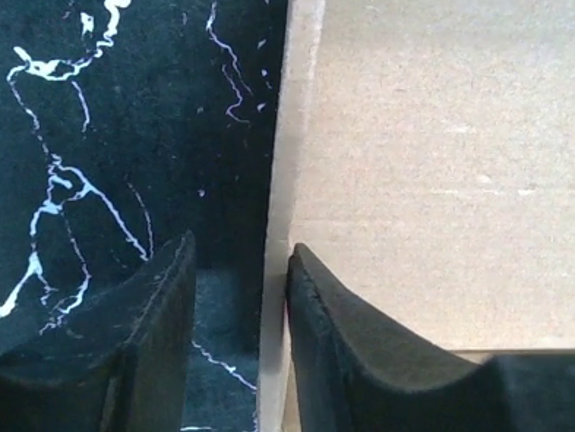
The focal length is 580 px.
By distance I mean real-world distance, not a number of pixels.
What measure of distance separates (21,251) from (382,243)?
0.339 ft

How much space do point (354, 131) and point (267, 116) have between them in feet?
0.078

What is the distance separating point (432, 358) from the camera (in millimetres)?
78

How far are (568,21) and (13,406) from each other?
0.151m

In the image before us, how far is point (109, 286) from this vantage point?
168 mm

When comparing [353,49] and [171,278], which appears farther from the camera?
[353,49]

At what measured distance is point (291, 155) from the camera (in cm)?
13.3

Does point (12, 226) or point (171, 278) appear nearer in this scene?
point (171, 278)

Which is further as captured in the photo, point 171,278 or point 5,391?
point 171,278

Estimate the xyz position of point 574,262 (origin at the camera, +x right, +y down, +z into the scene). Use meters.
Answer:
(0.086, 0.014, 0.180)

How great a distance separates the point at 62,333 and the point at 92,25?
3.18 inches

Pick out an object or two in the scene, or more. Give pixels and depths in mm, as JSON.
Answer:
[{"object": "box", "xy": [520, 148], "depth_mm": 160}]

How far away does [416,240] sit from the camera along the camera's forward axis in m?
0.170

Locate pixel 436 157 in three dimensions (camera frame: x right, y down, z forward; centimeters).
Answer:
(4.0, -1.6, 15.9)

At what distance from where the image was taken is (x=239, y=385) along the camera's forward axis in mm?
198

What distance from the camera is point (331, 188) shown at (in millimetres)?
160

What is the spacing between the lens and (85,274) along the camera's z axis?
0.541 ft

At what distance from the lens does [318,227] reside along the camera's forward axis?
6.52 inches
